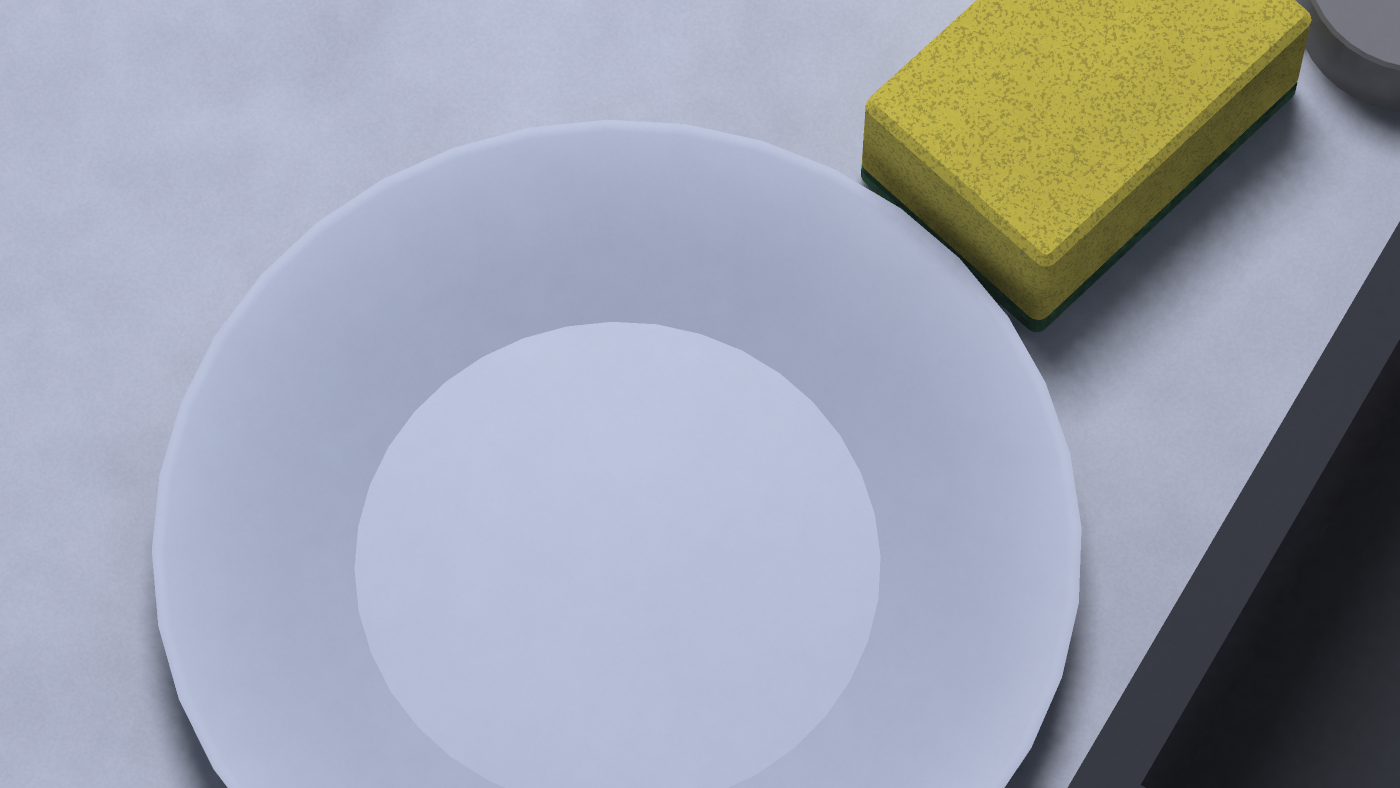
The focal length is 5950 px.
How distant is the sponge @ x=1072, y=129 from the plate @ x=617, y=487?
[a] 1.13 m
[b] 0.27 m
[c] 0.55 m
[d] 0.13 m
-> [d] 0.13 m
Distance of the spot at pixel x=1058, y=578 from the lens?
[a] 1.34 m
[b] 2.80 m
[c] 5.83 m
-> [a] 1.34 m
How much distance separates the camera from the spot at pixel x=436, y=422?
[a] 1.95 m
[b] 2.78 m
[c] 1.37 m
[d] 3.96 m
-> [c] 1.37 m
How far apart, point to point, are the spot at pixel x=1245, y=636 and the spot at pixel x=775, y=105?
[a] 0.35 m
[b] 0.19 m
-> [b] 0.19 m
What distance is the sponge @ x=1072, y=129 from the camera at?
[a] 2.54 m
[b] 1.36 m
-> [b] 1.36 m
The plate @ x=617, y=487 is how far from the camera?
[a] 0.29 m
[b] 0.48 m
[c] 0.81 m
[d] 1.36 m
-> [d] 1.36 m
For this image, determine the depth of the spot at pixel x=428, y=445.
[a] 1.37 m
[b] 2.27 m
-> [a] 1.37 m
